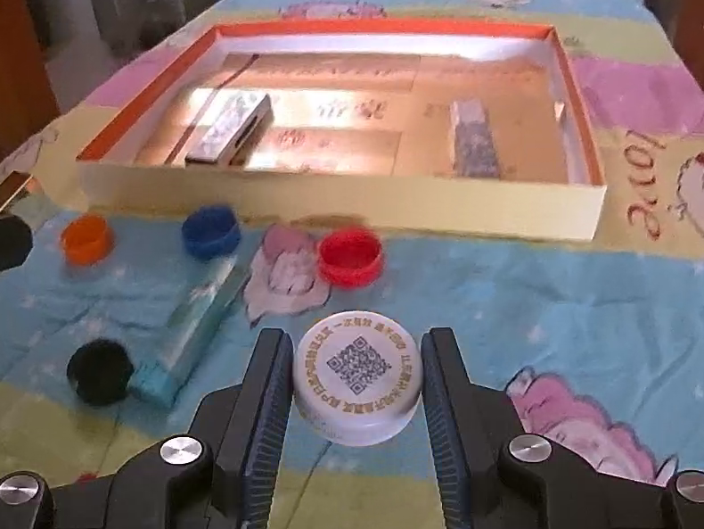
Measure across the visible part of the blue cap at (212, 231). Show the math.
Physical size ~ 3.2 cm
Edge pixels: (181, 241), (239, 224)
Size in pixels = sqrt((239 - 181)**2 + (241 - 224)**2) = 60 px
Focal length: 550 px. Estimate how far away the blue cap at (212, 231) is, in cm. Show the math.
Distance from the camera = focal length * physical size / size in pixels = 550 * 3.2 / 60 = 29.3 cm
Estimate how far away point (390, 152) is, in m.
0.334
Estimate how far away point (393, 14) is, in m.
0.563
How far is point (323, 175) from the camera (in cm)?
26.9
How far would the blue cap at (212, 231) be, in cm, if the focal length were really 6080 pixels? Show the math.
Distance from the camera = focal length * physical size / size in pixels = 6080 * 3.2 / 60 = 324.3 cm
